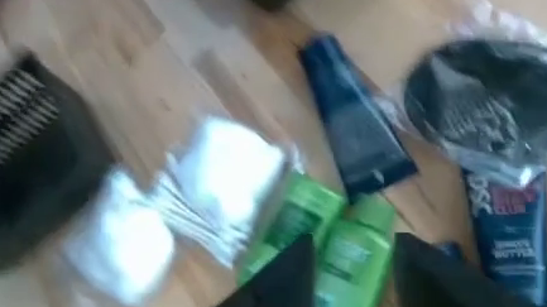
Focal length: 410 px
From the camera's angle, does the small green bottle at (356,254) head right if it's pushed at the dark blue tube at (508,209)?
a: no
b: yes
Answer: b
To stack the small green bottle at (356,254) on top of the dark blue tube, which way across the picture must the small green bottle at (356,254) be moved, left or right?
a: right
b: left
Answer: a
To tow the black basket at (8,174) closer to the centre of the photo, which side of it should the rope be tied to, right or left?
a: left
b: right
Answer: b
